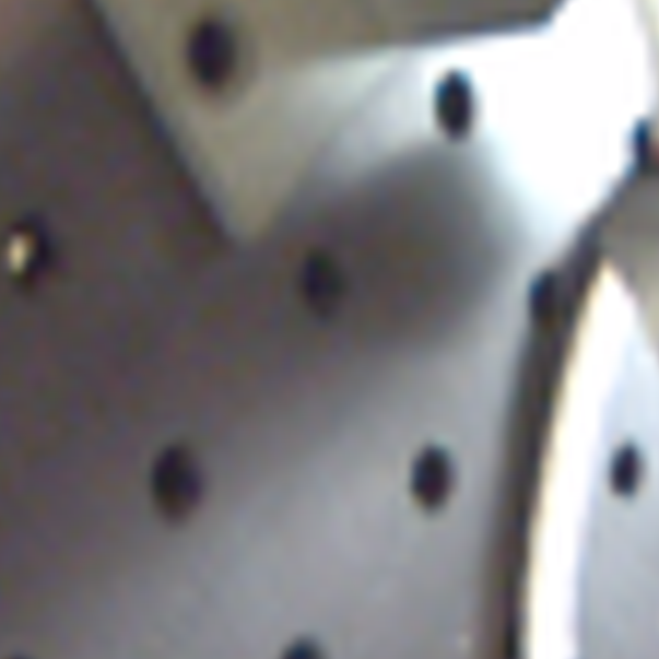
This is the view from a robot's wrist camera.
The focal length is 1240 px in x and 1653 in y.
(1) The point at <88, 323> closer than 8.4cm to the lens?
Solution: no
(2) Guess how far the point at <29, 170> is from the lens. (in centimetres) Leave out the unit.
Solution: 12.1
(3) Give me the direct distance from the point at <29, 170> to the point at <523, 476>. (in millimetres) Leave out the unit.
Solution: 72
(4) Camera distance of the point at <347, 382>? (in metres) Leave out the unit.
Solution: 0.144
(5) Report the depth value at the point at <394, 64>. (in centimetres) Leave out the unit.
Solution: 14.3
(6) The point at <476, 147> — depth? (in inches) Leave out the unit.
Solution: 6.0
